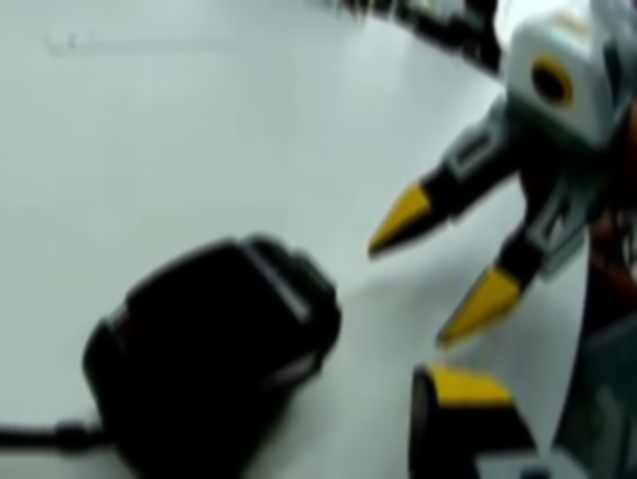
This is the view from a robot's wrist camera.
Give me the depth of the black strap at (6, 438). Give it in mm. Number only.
109
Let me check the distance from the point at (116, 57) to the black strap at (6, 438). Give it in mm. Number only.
422
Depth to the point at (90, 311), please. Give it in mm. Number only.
173
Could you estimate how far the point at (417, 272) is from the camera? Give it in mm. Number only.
306
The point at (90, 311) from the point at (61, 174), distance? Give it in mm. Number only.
112
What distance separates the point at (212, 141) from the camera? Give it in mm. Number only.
330
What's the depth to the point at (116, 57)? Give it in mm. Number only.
395
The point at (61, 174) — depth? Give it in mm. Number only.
228
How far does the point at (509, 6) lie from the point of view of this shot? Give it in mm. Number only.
4394
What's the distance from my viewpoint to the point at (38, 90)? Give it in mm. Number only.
289
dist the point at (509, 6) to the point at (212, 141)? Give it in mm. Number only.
5630
